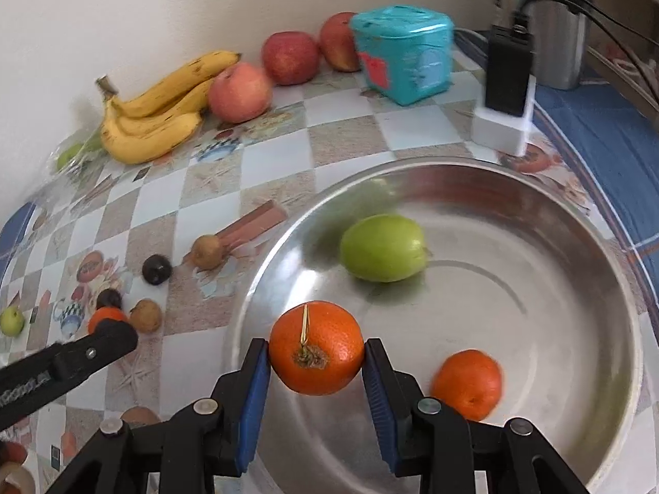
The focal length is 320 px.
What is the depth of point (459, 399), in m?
0.123
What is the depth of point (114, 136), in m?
0.340
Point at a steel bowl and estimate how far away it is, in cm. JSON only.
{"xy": [545, 232], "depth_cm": 16.0}
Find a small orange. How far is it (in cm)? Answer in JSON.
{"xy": [467, 384], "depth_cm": 12.3}
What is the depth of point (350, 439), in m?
0.153
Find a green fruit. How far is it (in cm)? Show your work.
Pixel: (382, 248)
Edge pixels: (339, 259), (424, 238)
Size in pixels = √((424 − 339)² + (259 − 238)²) = 88 px
Physical size ≈ 5.0 cm
Distance from the camera = focal length × physical size / size in pixels = 320 × 5.0 / 88 = 18.2 cm
